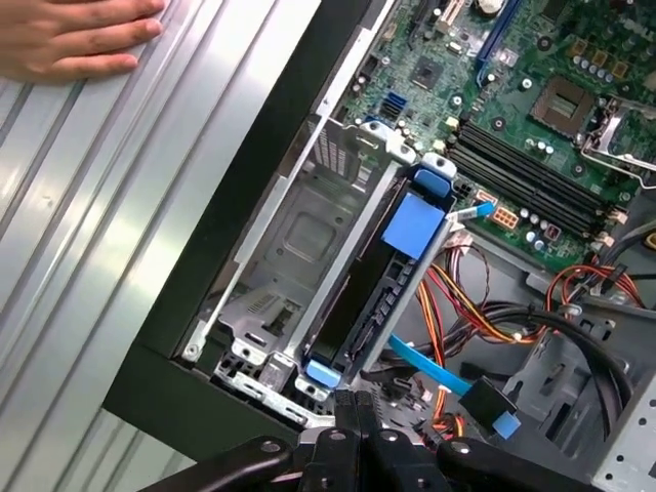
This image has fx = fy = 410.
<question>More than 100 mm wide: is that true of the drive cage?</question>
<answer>No.</answer>
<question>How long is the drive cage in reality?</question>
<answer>Best guess, 139 mm.</answer>
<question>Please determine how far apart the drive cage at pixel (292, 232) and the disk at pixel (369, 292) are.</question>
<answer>About 163 mm.</answer>
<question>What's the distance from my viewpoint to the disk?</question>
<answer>Estimated at 198 mm.</answer>
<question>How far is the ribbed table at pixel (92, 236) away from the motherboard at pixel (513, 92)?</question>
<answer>Roughly 379 mm in a straight line.</answer>
